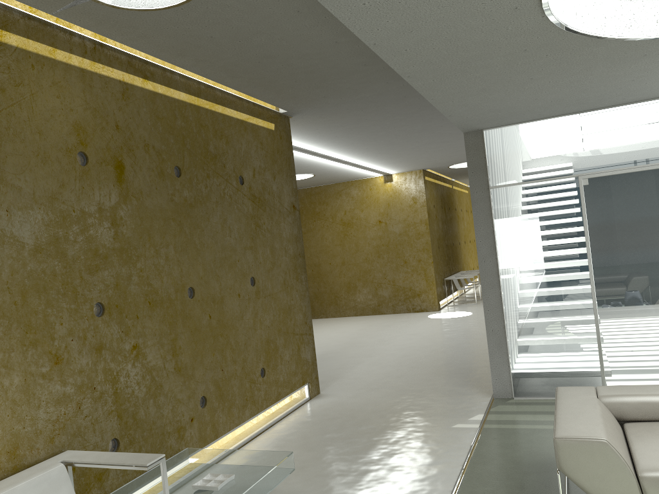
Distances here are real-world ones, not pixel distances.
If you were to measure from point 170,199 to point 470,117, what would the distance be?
2.68 m

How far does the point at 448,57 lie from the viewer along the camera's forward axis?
3302 millimetres

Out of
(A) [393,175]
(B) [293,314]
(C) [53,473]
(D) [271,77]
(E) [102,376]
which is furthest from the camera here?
(A) [393,175]

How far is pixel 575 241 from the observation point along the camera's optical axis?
5421 mm

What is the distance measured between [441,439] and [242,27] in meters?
3.58

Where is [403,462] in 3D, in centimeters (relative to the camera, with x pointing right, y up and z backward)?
(57, -164, -435)

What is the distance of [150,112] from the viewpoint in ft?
14.6

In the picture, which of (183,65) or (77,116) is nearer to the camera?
(77,116)

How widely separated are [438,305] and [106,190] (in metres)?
10.3

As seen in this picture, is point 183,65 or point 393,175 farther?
point 393,175

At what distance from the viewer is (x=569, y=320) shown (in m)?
5.47

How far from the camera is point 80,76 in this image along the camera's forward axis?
3.81 metres

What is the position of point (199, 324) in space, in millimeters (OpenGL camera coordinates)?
(-1076, -643, -4735)

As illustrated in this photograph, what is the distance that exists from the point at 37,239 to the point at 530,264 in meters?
4.31

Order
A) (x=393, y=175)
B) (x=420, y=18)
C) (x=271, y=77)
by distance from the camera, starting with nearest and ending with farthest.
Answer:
(x=420, y=18)
(x=271, y=77)
(x=393, y=175)

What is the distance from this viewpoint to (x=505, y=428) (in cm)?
485

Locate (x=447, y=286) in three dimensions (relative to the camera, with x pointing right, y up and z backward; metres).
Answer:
(2.98, -1.00, -14.39)

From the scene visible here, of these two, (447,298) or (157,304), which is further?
(447,298)

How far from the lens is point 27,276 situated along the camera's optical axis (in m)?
3.28

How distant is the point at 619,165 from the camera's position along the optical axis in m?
5.25

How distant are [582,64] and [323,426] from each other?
3.79m

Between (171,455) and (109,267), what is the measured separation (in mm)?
1498

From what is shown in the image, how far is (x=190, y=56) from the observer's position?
4466 millimetres
